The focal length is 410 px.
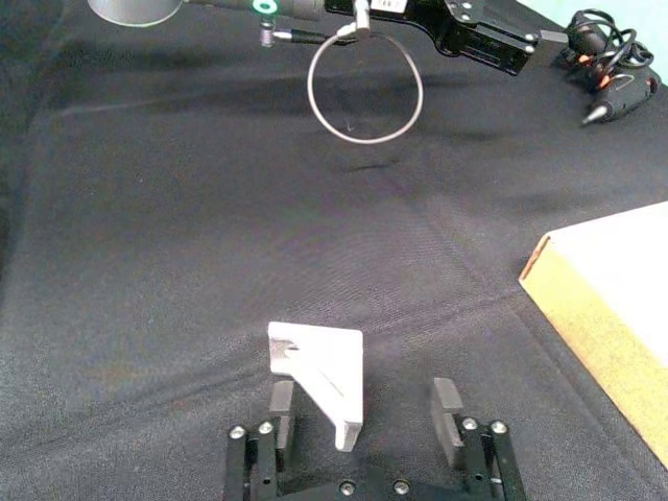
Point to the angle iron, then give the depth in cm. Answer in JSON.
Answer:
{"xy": [320, 378], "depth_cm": 17.3}

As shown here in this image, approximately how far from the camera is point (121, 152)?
0.295 metres

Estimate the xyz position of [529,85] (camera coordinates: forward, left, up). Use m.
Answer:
(0.408, -0.196, 0.166)

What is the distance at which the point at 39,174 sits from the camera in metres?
0.276

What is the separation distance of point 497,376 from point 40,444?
0.204 metres

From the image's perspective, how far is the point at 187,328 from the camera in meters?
0.207

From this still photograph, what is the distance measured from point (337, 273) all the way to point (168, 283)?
0.093 metres

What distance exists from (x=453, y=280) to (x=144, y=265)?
176 millimetres

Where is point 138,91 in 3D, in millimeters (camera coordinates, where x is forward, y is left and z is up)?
(350, 167, 137)

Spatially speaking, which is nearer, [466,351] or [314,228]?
[466,351]

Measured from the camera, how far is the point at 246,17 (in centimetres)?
46.3

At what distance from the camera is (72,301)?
0.213 metres

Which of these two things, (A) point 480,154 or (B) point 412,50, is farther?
(B) point 412,50

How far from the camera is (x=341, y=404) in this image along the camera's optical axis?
155 millimetres

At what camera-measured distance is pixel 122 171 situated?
0.282m

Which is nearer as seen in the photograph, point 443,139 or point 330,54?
point 443,139

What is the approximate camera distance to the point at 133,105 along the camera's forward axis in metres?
0.335

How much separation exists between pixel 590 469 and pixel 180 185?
273 mm
